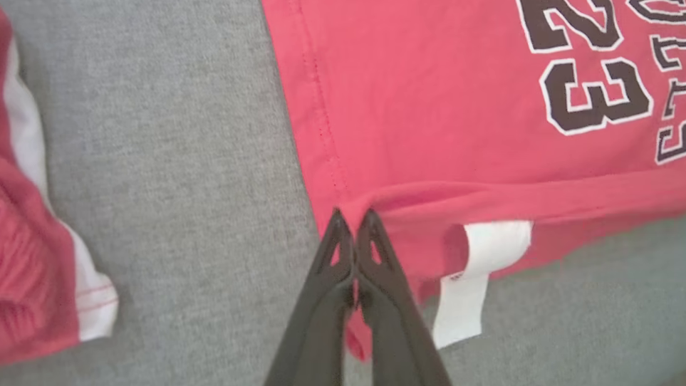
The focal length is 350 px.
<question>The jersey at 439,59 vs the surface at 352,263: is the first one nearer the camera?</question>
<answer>No</answer>
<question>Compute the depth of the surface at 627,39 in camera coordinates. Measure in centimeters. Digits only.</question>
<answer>20.8</answer>
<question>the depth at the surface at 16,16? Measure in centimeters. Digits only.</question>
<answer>13.1</answer>
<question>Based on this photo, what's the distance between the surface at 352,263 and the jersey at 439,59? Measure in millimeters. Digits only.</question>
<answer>129</answer>
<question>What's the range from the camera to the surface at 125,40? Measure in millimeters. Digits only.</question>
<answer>139</answer>
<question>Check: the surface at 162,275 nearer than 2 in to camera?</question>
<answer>No</answer>
